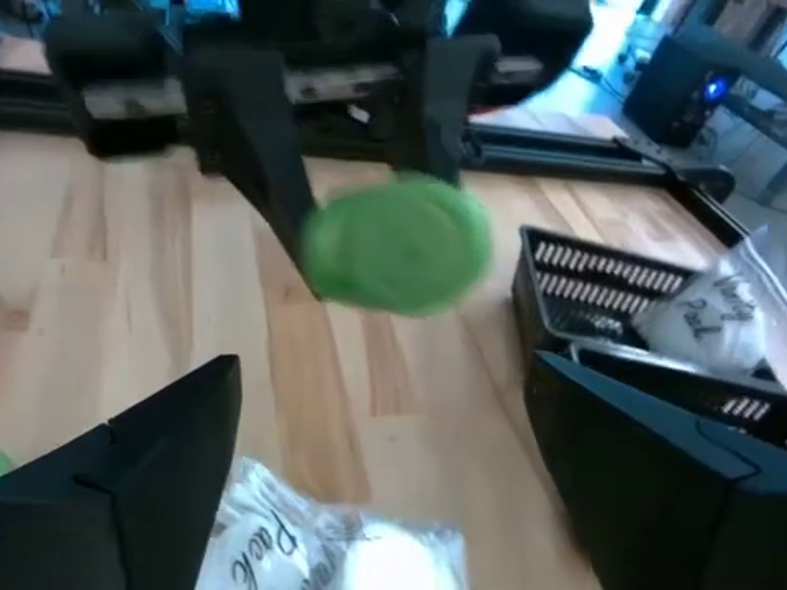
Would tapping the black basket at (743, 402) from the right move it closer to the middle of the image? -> Yes.
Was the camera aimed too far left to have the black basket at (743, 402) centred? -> Yes.
